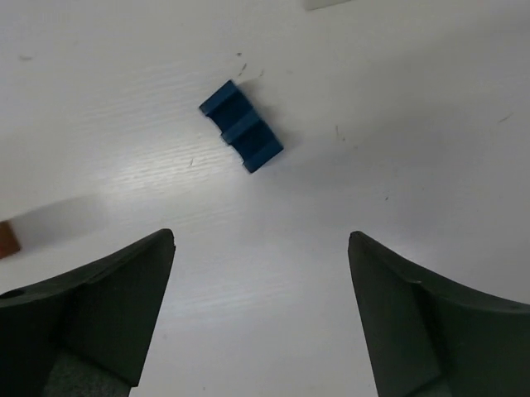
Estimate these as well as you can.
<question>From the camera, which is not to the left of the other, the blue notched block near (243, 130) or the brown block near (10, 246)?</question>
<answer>the blue notched block</answer>
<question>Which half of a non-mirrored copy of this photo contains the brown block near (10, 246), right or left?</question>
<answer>left</answer>
